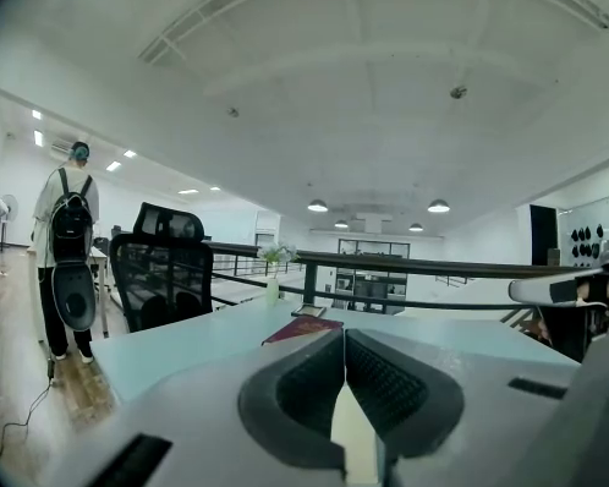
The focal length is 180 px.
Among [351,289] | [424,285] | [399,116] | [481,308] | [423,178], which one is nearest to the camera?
[481,308]

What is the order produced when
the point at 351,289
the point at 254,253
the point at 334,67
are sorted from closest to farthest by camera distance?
the point at 254,253
the point at 334,67
the point at 351,289

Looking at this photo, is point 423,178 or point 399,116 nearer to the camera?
point 399,116

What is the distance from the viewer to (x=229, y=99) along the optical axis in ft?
8.520

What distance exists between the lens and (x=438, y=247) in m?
5.689

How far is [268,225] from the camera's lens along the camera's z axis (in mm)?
5534

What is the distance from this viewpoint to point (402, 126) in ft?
8.519

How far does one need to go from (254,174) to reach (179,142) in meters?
1.698

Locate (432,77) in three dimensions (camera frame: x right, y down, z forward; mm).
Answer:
(1600, -2270, 1563)

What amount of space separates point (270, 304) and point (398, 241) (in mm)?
6670

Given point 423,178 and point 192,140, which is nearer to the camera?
point 192,140

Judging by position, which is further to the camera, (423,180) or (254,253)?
(423,180)

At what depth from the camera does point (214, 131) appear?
284.3cm

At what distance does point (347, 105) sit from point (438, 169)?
2.455m

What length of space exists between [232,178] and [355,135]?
249.7cm

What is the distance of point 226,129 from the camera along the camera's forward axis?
3.009 metres

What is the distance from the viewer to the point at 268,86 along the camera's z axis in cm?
234.5

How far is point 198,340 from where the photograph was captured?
1.452 ft

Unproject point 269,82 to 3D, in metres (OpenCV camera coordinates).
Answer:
(-0.624, -2.396, 2.271)

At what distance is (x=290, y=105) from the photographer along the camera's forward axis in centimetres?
270.5

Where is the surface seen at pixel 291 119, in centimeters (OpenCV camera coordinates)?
(-30.5, -225.2, 301.3)

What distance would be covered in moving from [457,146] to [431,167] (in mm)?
810

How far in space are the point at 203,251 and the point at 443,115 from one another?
3602 mm
